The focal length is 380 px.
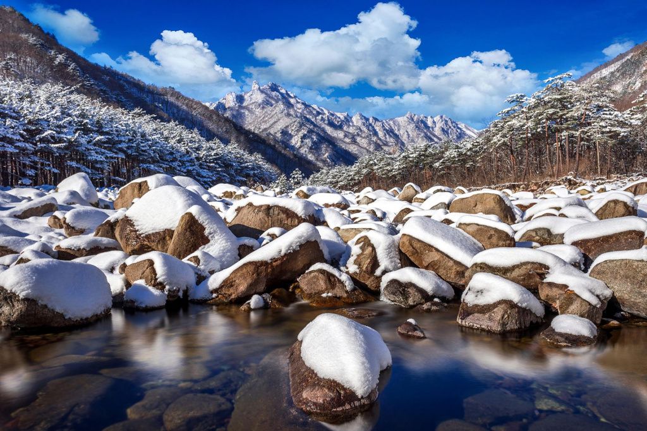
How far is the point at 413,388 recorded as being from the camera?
17.9ft

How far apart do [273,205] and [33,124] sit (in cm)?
3854

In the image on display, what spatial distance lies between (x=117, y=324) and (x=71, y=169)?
48.6 metres

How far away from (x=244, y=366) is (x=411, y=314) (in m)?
4.41

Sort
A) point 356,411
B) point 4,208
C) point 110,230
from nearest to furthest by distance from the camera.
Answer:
point 356,411 → point 110,230 → point 4,208

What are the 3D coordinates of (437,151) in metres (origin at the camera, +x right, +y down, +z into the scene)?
(19.20, -10.80, 63.16)

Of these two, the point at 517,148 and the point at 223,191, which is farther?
the point at 517,148

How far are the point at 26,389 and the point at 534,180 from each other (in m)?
44.3

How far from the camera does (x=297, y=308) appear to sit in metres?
9.55

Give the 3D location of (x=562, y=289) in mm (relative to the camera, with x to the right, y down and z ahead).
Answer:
(5092, 1585, 8008)

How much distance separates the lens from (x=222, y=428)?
171 inches

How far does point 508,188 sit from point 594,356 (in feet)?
120

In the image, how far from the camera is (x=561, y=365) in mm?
6086

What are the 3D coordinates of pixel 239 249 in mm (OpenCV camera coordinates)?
(-2603, 1051, 11664)

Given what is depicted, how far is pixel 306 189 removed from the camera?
25.2 metres

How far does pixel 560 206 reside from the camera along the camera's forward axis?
50.5ft

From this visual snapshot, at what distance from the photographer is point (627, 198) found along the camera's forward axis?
1352 cm

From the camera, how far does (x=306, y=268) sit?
10.4 m

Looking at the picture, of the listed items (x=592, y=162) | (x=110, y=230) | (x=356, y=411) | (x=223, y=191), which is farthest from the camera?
(x=592, y=162)

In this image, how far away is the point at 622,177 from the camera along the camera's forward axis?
116 feet

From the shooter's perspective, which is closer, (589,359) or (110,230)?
(589,359)

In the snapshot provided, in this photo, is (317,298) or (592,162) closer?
(317,298)

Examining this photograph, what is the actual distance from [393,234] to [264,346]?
7.28m
